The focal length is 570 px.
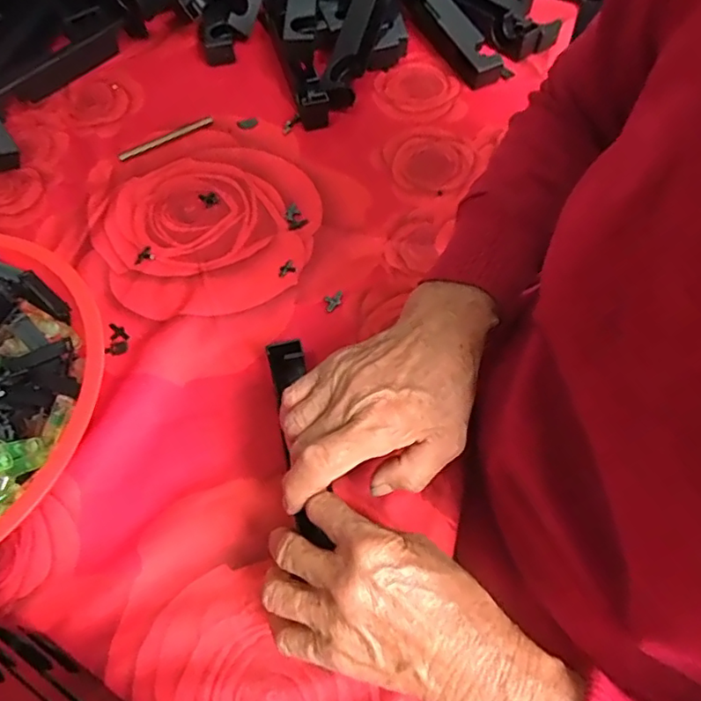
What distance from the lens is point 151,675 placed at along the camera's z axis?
0.302 meters

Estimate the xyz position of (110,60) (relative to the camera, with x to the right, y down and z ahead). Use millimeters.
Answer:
(-270, -325, 638)

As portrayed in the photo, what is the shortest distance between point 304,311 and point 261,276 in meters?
0.046

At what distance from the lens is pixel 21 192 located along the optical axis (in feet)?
1.682

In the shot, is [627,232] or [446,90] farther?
[446,90]

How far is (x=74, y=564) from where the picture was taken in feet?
1.075

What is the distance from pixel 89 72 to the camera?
62.3 centimetres

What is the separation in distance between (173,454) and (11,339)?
0.432 feet

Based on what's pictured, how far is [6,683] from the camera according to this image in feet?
0.685

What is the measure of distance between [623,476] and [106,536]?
28.4 centimetres

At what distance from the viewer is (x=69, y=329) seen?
37.2 centimetres

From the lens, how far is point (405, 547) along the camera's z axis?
0.265 meters

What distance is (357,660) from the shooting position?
0.839ft

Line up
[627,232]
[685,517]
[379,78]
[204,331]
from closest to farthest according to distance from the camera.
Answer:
[685,517]
[627,232]
[204,331]
[379,78]

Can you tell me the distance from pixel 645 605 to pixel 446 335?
0.514 feet

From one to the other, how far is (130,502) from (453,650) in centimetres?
21.2

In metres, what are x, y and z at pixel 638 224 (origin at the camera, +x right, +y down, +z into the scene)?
(0.110, -0.048, 0.228)

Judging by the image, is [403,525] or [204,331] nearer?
[403,525]

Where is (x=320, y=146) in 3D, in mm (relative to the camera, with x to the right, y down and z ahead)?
(-29, -195, 554)

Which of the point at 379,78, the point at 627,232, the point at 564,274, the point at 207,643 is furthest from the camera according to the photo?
the point at 379,78

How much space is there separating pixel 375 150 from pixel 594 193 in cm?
31.8

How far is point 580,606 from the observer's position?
0.294 metres

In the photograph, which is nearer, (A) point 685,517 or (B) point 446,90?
(A) point 685,517
